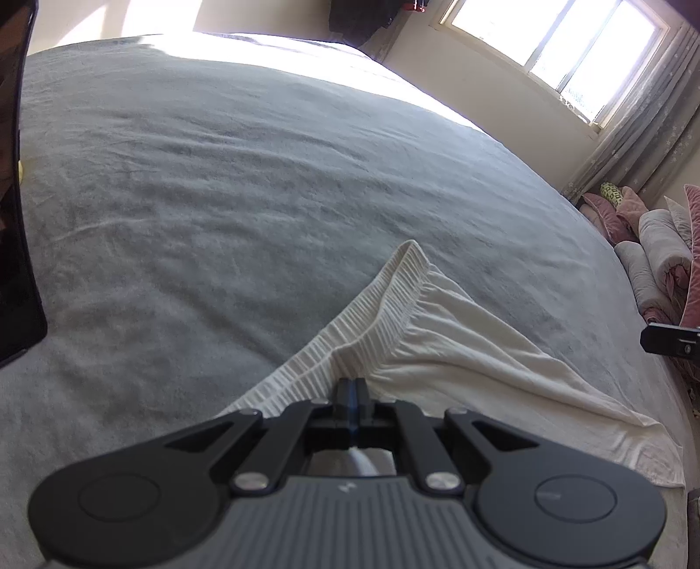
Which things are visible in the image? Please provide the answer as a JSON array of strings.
["black gripper", "white garment", "grey cloth-covered surface", "window", "curtain", "pink cushions", "rolled bedding", "dark hanging fabric", "black-edged object at the left"]
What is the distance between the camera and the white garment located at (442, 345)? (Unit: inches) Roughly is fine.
8
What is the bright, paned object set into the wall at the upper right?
A window
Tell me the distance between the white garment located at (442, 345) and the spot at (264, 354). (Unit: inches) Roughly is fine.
4
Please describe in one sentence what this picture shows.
A black gripper is positioned over a white garment with a ribbed edge, which lies on a grey cloth-covered surface in a sunlit room with a window.
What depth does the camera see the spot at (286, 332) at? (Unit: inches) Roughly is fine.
7
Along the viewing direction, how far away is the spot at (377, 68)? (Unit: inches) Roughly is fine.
41
